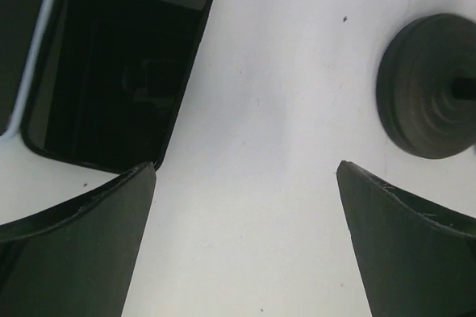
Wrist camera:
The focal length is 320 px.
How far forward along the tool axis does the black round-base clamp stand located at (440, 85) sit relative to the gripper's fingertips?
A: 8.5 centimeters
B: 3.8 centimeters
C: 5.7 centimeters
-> A
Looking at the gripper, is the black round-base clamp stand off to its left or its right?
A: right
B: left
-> A
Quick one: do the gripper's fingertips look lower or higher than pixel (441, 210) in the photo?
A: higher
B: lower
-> A
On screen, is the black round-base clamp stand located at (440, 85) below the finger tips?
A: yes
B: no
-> B
